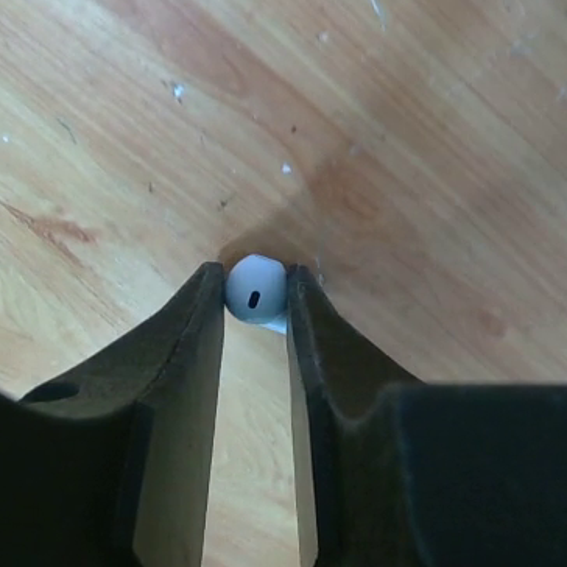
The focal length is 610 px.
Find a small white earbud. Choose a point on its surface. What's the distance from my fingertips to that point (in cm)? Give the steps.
Where the fingertips would meet: at (255, 281), depth ≈ 14.9 cm
Small white earbud: at (257, 282), depth ≈ 14.4 cm
Ahead = object depth − fingertip depth = 14.4 − 14.9 = -0.5 cm
Right of the fingertips ≈ 0.1 cm
Down from the fingertips ≈ 0.0 cm
Distance = √(ahead² + right² + down²) = √((-0.5)² + 0.1² + 0.0²) = 0.5 cm
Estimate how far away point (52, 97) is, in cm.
13.9
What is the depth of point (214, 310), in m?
0.132
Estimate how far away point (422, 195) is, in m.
0.136
